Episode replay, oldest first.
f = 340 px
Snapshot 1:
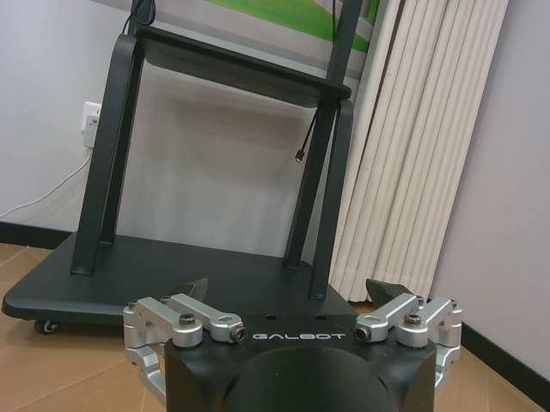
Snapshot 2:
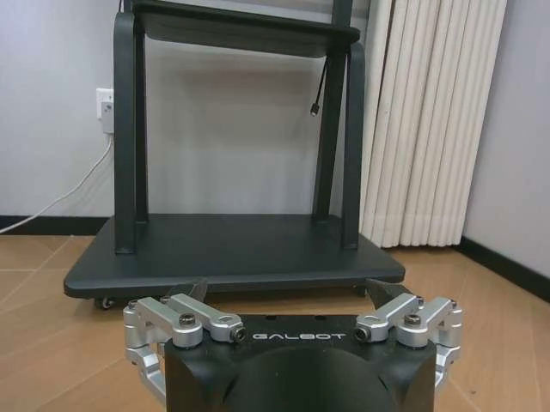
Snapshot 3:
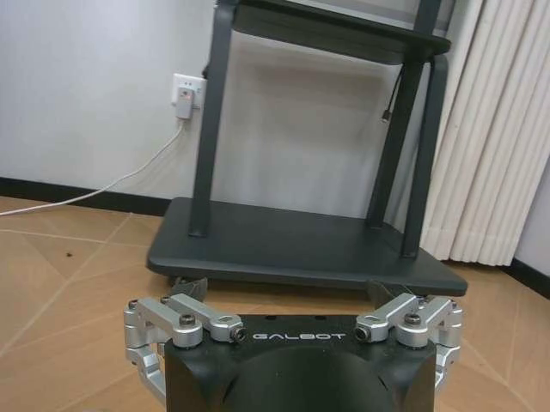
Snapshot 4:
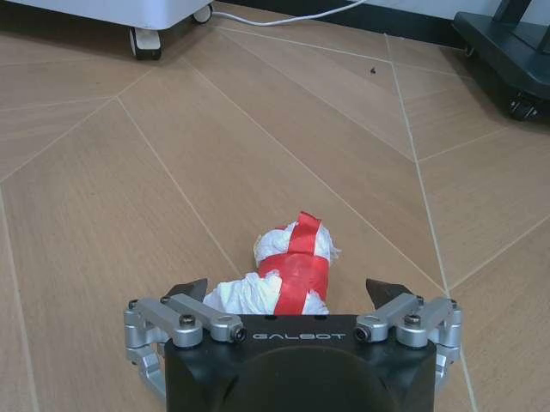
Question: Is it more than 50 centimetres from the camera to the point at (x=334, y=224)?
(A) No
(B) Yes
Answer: A

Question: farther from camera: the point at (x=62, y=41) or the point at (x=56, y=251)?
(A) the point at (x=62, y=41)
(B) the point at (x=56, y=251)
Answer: A

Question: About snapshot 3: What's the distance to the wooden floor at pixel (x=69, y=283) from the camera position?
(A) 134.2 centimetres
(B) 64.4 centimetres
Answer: B

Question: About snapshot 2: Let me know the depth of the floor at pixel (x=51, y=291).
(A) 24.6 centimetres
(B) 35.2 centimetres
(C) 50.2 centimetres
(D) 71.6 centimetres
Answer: D

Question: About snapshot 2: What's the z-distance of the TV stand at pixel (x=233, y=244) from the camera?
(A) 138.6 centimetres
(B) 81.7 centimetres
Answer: B

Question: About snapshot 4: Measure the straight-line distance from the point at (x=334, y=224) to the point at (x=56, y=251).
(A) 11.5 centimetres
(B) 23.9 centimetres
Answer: B

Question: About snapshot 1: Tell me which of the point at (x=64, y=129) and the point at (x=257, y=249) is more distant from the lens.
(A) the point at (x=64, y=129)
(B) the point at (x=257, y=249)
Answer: B

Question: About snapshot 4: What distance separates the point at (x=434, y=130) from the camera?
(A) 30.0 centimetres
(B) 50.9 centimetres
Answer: B

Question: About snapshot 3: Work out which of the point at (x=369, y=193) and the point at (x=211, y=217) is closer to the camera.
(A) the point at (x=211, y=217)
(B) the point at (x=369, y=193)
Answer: A

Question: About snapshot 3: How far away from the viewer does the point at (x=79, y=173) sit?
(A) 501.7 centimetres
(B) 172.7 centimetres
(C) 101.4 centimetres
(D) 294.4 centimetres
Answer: C

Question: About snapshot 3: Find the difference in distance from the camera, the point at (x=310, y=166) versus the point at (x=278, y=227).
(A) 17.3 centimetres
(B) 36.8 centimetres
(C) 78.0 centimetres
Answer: A

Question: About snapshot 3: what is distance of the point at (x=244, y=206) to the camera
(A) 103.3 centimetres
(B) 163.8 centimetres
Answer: A

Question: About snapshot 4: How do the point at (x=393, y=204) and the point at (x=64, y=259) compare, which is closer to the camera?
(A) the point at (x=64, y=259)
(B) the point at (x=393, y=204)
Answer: A

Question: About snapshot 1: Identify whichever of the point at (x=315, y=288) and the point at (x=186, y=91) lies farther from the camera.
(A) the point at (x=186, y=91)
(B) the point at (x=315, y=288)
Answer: A

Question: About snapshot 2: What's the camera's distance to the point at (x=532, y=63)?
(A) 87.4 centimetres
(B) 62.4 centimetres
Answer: A

